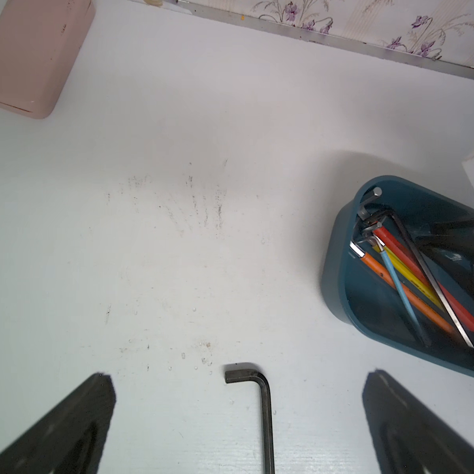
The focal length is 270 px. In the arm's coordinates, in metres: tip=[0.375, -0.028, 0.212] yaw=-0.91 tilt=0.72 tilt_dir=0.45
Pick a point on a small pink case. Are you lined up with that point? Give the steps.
Small pink case: at (19, 76)
Spot straight below the gripper: (206, 327)
Gap right in the picture ≈ -0.202 m
Gap up in the picture ≈ 0.242 m
Picture right, in the arm's axes = (cos(yaw), sin(yaw)) = (cos(-0.91), sin(-0.91)) = (0.614, -0.790)
Picture up, in the arm's axes = (-sin(yaw), cos(yaw)) = (0.790, 0.614)
Move = gap right · picture right + gap up · picture up = -0.202 · (0.614, -0.790) + 0.242 · (0.790, 0.614) = (0.067, 0.308) m
Target = tip + move = (0.375, -0.028) + (0.067, 0.308) = (0.442, 0.280) m
Length of the move = √(0.067² + 0.308²) = 0.315 m
Lined up (within 0.02 m)? 0.315 ≥ 0.02, so no
